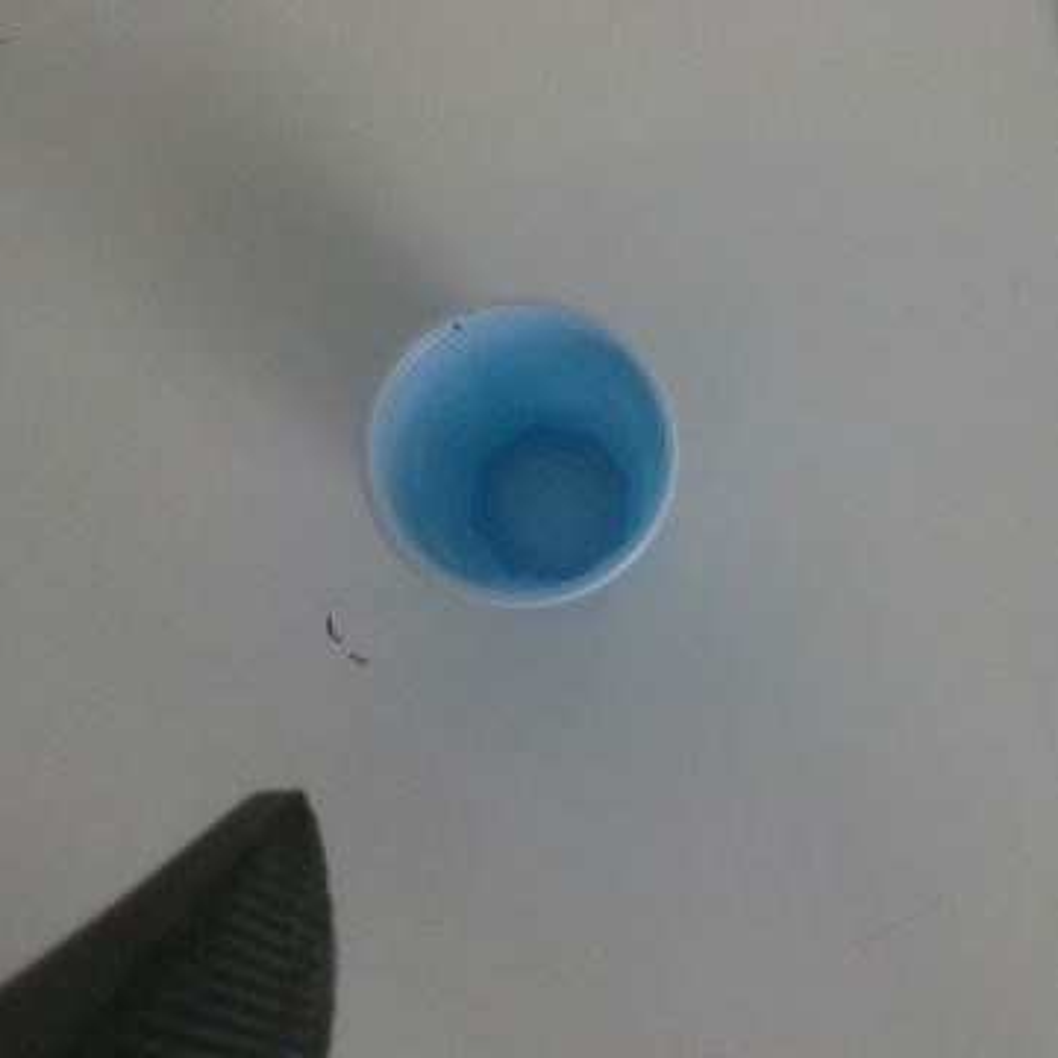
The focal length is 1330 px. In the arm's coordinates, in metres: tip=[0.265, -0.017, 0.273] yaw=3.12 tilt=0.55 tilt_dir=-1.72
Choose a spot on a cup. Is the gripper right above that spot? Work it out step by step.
Cup: at (515, 430)
Going straight down, the gripper lands at: (660, 805)
Error right in the image: about -0.038 m
Error up in the image: about 0.106 m
Image right, in the arm's axes = (cos(yaw), sin(yaw)) = (cos(3.12), sin(3.12)) = (-1.000, 0.022)
Image up, in the arm's axes = (-sin(yaw), cos(yaw)) = (-0.022, -1.000)
Move = error right * image right + error up * image up = -0.038 * (-1.000, 0.022) + 0.106 * (-0.022, -1.000) = (0.036, -0.107) m
Goal = tip + move = (0.265, -0.017) + (0.036, -0.107) = (0.301, -0.124) m
Length of the move = sqrt(0.036^2 + (-0.107)^2) = 0.113 m
Lined up (within 0.02 m)? 0.113 >= 0.02, so no
